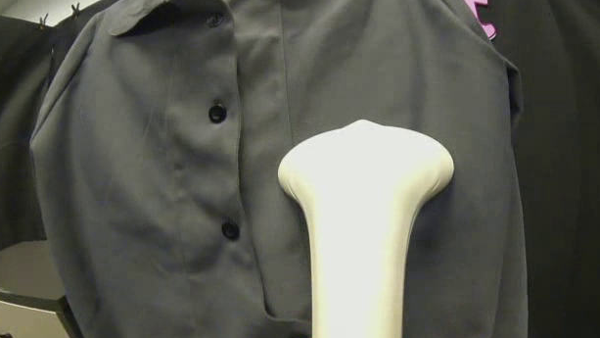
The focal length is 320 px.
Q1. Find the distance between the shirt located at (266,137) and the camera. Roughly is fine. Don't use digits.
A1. twenty-four centimetres

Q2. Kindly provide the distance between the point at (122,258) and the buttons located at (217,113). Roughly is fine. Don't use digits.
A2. seventeen centimetres

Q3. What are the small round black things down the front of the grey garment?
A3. Buttons

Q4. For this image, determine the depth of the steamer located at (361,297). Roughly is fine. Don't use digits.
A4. eleven centimetres

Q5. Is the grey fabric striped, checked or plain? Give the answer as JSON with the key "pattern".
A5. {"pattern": "plain"}

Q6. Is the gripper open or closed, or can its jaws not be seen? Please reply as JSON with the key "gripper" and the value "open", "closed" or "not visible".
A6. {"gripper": "not visible"}

